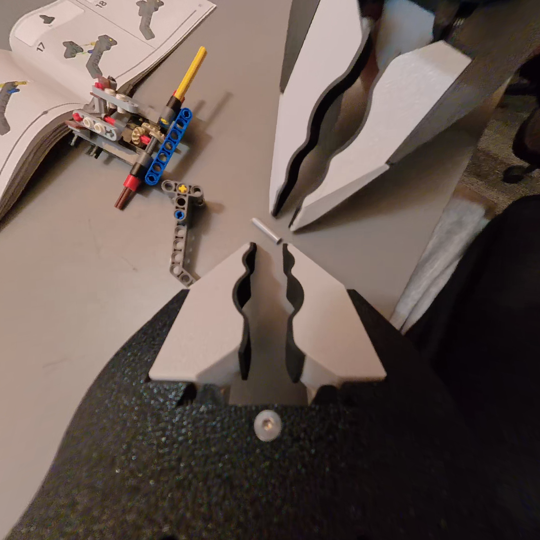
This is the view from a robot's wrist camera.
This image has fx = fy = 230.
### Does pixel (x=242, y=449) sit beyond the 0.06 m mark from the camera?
nope

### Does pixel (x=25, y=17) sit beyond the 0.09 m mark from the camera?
yep

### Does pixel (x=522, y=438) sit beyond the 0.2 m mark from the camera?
nope

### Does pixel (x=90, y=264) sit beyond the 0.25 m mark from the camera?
nope

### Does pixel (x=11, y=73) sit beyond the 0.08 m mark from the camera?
yep

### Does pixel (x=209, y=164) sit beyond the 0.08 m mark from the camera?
yep

